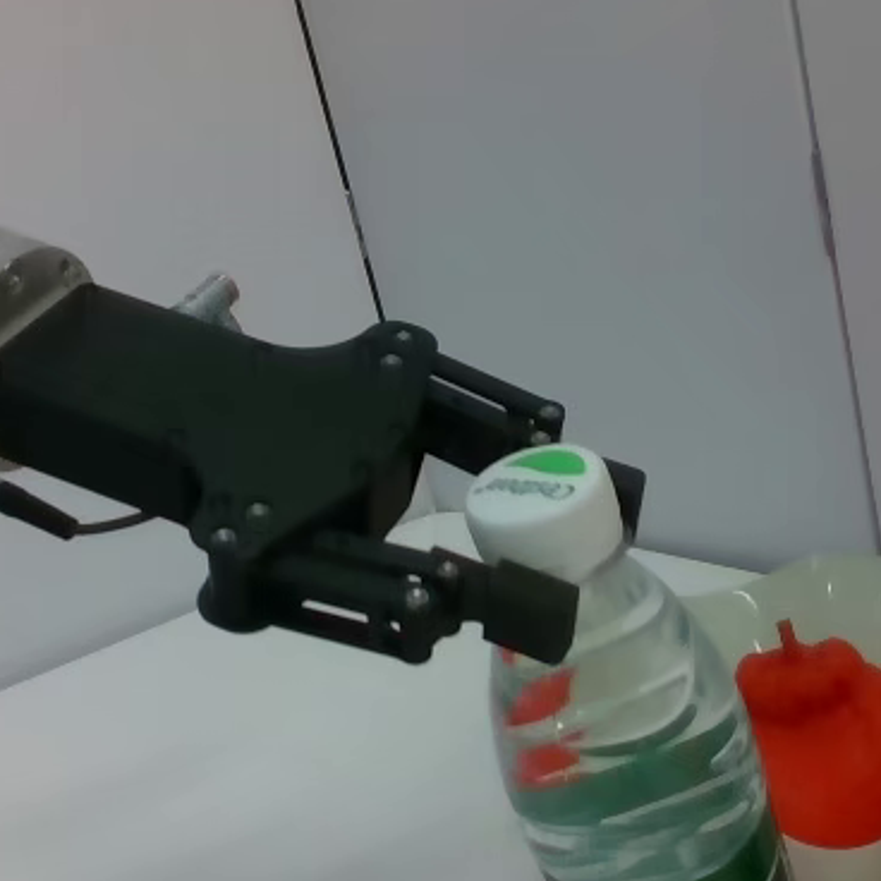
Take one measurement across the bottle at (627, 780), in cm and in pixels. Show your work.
Actual size ≈ 6.4 cm
Edge pixels: (518, 815), (756, 741)
Size in the image = √((756 − 518)² + (815 − 741)²) = 249 px
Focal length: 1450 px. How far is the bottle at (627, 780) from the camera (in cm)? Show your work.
Distance from the camera = focal length × actual size / size in the image = 1450 × 6.4 / 249 = 37.3 cm
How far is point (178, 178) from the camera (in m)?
0.905
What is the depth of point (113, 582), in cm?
92.1
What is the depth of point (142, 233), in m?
0.897
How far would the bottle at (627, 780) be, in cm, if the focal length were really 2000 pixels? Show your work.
Distance from the camera = focal length × actual size / size in the image = 2000 × 6.4 / 249 = 51.4 cm
